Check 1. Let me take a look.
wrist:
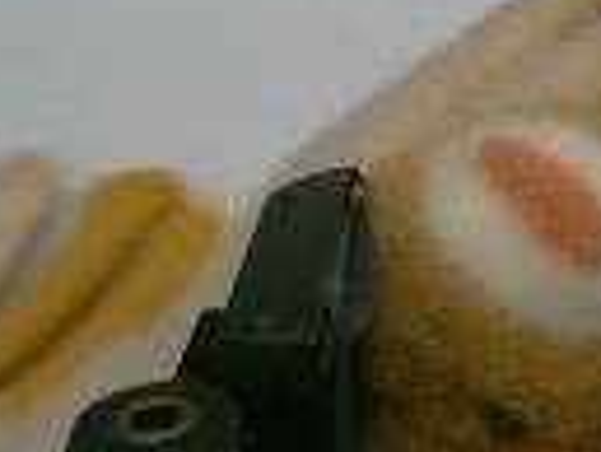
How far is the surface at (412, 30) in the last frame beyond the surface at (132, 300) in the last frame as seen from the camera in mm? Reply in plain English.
Relative to the camera, the surface at (412, 30) in the last frame is deeper than the surface at (132, 300) in the last frame by 50 mm.
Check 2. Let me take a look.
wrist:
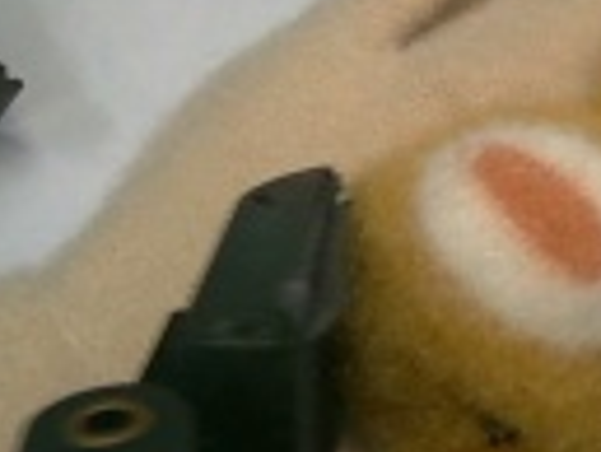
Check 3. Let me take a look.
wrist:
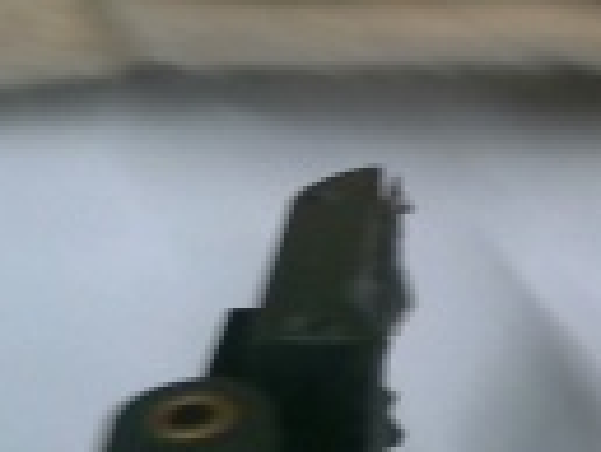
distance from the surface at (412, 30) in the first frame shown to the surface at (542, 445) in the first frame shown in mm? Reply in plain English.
The surface at (412, 30) in the first frame shown and the surface at (542, 445) in the first frame shown are 209 mm apart.
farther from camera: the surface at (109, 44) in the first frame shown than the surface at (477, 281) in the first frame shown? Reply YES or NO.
YES.
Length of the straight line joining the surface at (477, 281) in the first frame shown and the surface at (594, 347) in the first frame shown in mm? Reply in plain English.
The Euclidean distance from the surface at (477, 281) in the first frame shown to the surface at (594, 347) in the first frame shown measures 11 mm.
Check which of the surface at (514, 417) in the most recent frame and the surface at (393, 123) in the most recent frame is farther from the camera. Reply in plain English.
Between the surface at (514, 417) in the most recent frame and the surface at (393, 123) in the most recent frame, the greater distance from the camera belongs to the surface at (393, 123) in the most recent frame.
